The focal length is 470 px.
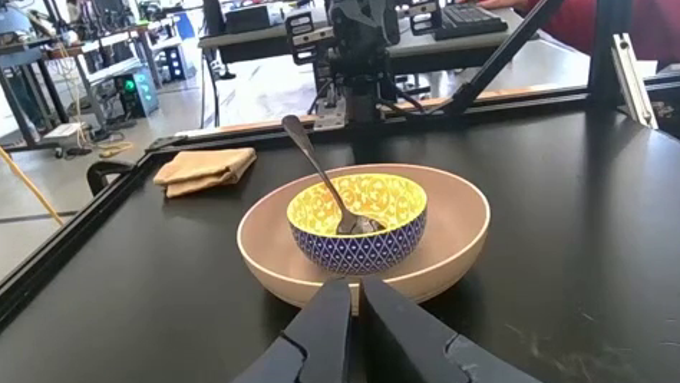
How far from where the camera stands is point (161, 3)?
5029mm

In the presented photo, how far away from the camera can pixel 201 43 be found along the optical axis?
1.18 metres

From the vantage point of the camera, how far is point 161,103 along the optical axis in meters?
5.13

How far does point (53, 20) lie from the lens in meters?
4.12

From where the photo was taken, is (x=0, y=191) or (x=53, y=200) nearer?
(x=53, y=200)

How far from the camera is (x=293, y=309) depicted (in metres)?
0.38

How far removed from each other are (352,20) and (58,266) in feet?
1.40

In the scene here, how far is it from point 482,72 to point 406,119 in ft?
0.43

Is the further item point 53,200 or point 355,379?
point 53,200

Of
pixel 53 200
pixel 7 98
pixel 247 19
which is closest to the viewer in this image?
pixel 247 19

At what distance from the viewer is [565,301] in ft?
1.13

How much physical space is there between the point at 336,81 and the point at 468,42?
1.396 ft

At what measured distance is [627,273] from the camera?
365 millimetres

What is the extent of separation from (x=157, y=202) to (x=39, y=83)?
4.63 m

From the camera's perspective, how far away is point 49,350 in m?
0.37

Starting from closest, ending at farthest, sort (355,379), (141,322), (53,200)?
(355,379), (141,322), (53,200)

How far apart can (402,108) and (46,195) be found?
3203 mm

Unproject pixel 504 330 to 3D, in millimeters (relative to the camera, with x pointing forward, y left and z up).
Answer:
(328, -115, -98)

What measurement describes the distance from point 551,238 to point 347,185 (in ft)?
0.63

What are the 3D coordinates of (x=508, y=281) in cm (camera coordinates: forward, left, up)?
(37.5, -13.4, -7.3)

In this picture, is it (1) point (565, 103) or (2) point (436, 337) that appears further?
(1) point (565, 103)

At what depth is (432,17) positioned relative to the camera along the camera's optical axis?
613 millimetres

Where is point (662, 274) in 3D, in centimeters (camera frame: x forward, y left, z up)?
(35.8, -24.2, -6.3)
